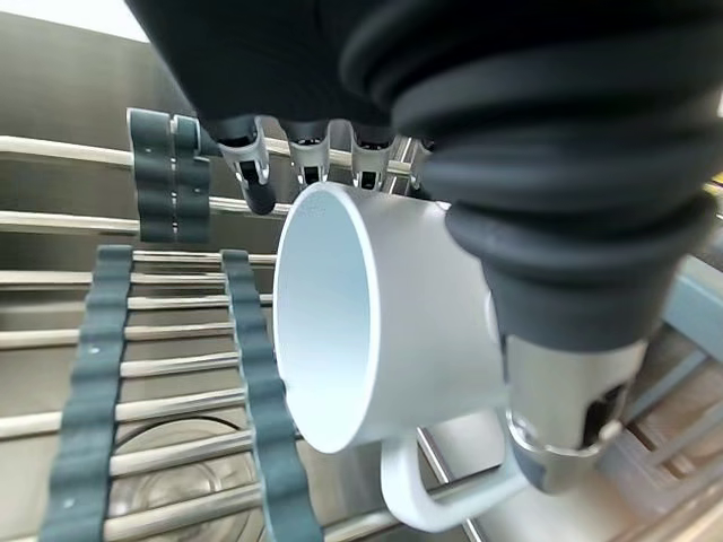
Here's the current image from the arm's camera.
Give the depth of the surface at (467,383) relative to the camera. Round it.

11 cm.

Next: the surface at (129,516) or the surface at (573,486), which is closer to the camera?

The surface at (573,486).

Is the surface at (232,136) less than 26 cm away from where the picture was taken?

Yep.

What's the distance from my viewpoint to the surface at (168,25)? Round it.

7 cm.

